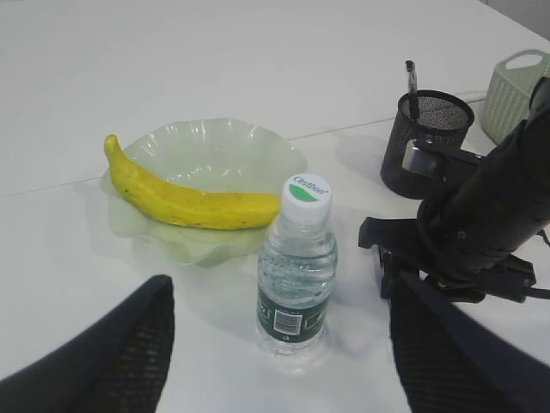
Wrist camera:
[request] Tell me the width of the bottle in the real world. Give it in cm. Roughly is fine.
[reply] about 6 cm
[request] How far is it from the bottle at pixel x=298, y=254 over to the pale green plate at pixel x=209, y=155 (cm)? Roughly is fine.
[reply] about 28 cm
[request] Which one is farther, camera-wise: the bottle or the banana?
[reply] the banana
